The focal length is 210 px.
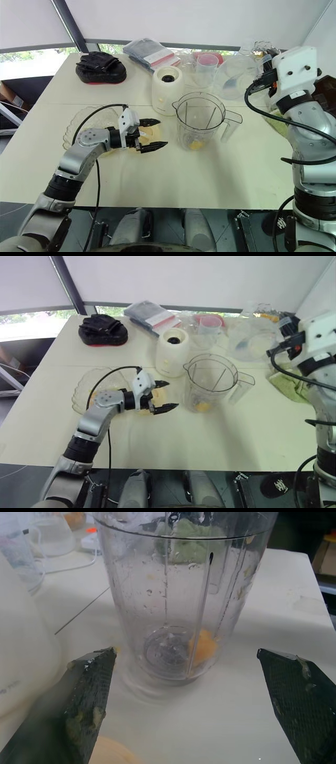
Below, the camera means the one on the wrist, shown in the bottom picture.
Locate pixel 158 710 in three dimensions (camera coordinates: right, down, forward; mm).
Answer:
(-8, 70, 203)

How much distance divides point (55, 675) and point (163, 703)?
12.1cm

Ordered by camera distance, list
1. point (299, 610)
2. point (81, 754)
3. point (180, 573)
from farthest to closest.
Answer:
point (299, 610) > point (180, 573) > point (81, 754)

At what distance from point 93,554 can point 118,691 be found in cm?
39.4

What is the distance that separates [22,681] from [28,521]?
1.368 feet

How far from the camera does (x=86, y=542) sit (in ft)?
1.587

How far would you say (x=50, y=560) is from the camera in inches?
17.80

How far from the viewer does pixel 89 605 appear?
13.21 inches

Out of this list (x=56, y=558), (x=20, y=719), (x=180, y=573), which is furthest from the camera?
(x=56, y=558)

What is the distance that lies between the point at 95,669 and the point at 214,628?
106 millimetres

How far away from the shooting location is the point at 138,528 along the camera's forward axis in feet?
0.322

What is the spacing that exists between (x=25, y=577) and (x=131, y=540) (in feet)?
1.139

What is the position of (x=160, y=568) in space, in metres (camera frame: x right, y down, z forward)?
(-0.003, -0.038, 0.109)

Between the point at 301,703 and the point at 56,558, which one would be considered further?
the point at 56,558

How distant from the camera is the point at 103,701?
0.082 meters

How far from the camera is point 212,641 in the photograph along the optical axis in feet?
0.578

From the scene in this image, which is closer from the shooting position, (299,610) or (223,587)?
(223,587)

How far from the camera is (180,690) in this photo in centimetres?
21.9

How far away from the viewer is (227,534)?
98mm

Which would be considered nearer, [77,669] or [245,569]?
[77,669]

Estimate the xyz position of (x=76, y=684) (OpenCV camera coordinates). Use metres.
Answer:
(-0.027, 0.014, 0.062)

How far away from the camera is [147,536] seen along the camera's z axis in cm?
9.9
